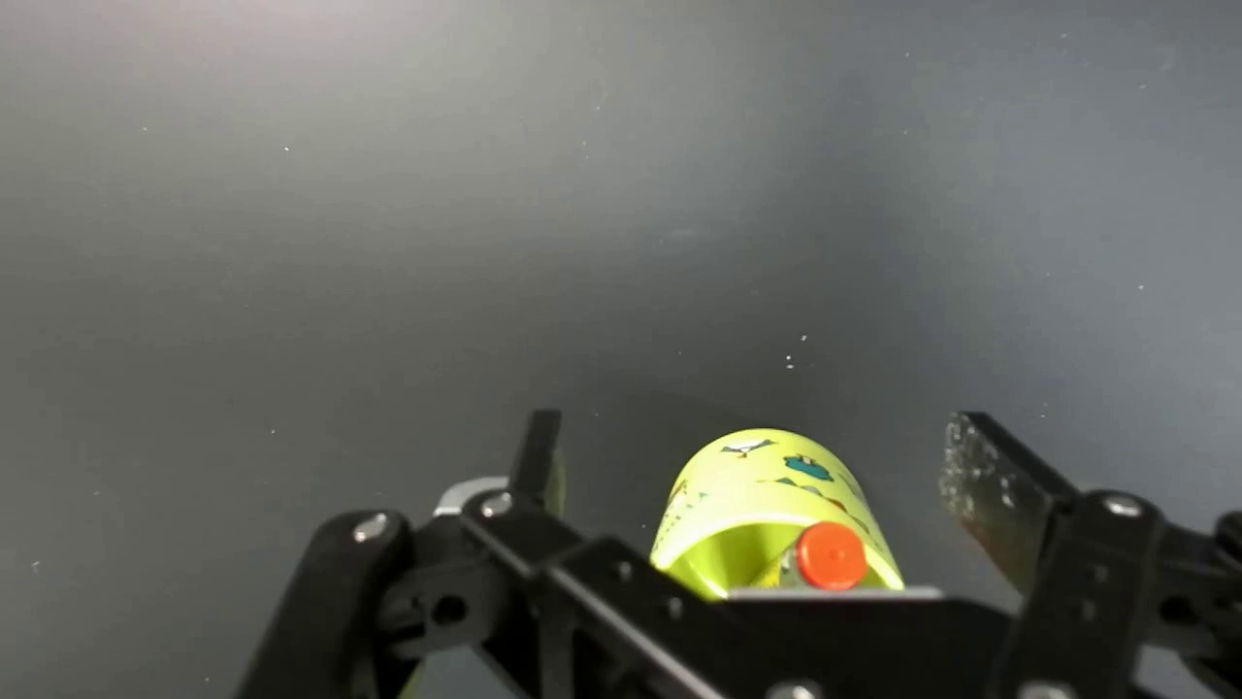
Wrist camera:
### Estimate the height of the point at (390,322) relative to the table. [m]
0.000

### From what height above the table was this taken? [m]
0.297

